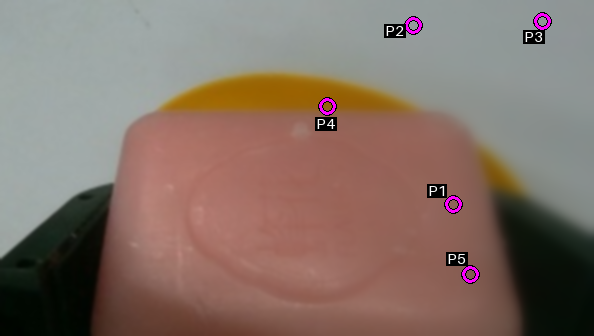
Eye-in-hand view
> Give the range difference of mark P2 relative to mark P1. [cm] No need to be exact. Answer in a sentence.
Mark P2 sits 12 centimeters further back.
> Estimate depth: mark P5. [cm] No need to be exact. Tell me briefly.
Estimated at 7 centimeters.
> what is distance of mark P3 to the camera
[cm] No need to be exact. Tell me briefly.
Depth: 20 centimeters.
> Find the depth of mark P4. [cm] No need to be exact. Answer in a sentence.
I'd estimate 14 centimeters.
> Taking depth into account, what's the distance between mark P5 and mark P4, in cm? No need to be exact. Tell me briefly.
approx 8 centimeters
